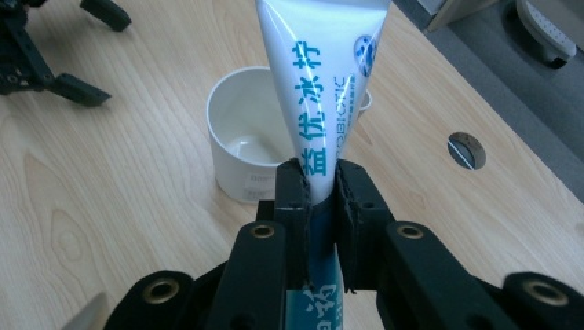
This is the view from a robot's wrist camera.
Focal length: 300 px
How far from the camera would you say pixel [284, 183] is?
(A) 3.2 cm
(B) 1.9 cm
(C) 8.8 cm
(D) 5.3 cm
C
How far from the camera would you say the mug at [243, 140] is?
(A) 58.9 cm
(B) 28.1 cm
B
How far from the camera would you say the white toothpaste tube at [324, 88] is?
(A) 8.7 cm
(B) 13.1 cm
A
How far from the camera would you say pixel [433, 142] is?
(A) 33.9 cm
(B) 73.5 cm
A
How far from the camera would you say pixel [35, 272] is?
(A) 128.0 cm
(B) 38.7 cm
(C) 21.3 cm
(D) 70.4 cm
C
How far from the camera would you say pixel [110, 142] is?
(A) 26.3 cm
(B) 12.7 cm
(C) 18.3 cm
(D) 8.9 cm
A
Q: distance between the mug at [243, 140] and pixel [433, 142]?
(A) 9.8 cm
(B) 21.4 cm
B
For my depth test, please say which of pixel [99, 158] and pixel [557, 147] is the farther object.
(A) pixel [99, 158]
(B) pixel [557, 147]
B
